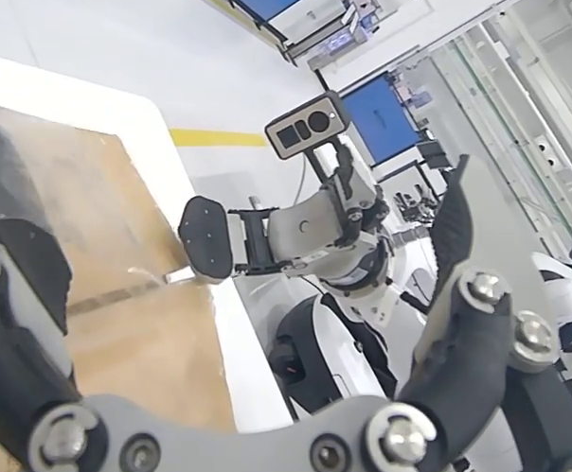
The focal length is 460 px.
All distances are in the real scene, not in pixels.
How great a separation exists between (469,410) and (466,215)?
0.153 ft

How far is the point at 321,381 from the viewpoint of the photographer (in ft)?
6.302

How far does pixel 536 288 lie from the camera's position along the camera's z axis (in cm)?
9.4

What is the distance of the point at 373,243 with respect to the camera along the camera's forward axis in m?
0.334

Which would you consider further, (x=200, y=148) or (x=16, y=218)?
(x=200, y=148)

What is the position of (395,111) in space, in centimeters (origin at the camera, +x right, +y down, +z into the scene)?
(139.5, -156.8, 570.7)

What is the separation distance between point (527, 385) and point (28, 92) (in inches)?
22.26

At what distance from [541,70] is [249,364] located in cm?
714.8

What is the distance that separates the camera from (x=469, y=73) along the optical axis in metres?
6.434

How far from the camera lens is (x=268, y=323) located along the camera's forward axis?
7.189 feet

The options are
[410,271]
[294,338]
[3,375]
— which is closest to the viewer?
[3,375]

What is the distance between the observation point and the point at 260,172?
315.6cm

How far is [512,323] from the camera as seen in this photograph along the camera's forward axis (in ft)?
0.281

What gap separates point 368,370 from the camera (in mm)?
2018

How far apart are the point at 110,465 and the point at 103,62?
82.65 inches

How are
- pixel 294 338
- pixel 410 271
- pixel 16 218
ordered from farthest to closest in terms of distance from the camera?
1. pixel 294 338
2. pixel 410 271
3. pixel 16 218

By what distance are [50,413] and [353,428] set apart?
0.041 m

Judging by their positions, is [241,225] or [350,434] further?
[241,225]

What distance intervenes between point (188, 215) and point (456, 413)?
0.257 metres

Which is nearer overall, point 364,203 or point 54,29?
point 364,203

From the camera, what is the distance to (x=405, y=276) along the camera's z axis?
0.390 meters

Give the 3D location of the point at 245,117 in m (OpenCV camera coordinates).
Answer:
(-0.286, -0.867, 3.270)

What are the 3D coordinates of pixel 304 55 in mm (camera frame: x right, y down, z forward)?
(269, -2317, 5608)
